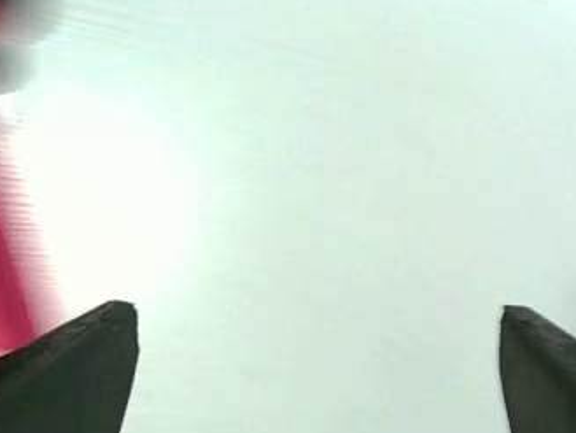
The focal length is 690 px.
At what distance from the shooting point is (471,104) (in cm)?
48.2

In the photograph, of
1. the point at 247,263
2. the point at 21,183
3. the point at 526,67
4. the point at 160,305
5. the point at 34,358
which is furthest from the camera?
the point at 526,67

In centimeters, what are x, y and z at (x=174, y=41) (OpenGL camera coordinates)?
(-6.0, 9.3, -37.5)

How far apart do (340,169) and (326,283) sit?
0.070 metres

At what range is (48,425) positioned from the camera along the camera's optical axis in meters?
0.108

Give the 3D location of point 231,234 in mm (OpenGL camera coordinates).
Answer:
(-29, -10, -373)

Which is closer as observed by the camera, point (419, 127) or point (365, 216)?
point (365, 216)

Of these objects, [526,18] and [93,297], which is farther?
[526,18]

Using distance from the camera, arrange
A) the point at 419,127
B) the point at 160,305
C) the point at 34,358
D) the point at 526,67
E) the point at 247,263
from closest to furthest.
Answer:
the point at 34,358 → the point at 160,305 → the point at 247,263 → the point at 419,127 → the point at 526,67

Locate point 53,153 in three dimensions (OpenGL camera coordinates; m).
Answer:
(-0.110, 0.029, -0.334)

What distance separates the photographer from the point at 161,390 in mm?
339

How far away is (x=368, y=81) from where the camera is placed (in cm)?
43.8

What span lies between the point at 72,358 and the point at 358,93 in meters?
0.340

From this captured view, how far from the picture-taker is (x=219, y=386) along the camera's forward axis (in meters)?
0.354

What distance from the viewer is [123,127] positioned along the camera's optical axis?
0.353m

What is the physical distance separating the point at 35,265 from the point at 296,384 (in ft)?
0.489

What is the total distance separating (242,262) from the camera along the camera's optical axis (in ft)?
1.223

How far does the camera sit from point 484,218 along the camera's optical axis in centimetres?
47.0

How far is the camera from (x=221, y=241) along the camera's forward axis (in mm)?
369

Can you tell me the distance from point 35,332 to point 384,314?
0.649 ft

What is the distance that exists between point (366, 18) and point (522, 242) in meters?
0.192

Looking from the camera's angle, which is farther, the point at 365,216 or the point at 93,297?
the point at 365,216

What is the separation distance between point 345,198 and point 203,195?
9.1 centimetres
